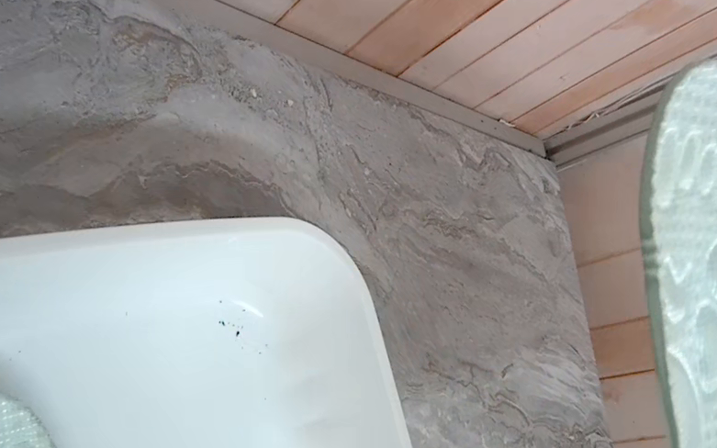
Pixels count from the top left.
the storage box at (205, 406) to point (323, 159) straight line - 17.9cm
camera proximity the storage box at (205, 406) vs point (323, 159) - the storage box at (205, 406)
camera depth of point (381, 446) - 31.1cm
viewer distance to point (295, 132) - 41.6cm
